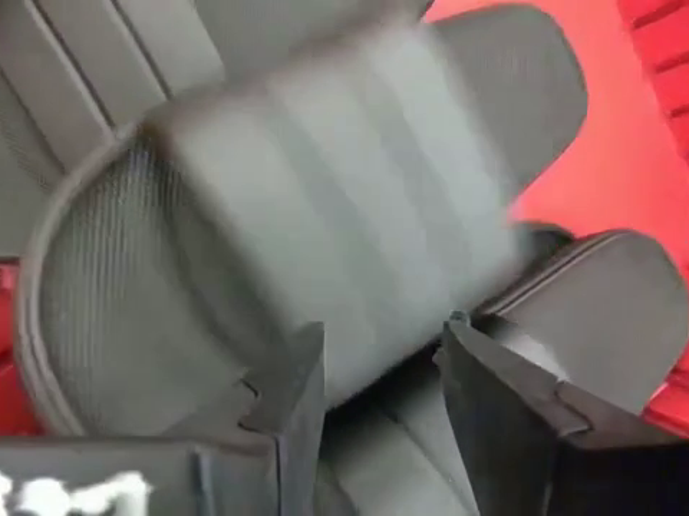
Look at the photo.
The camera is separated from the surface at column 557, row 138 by 238 millimetres.
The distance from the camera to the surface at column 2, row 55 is 180 millimetres.
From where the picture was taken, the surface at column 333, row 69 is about 133 millimetres away.
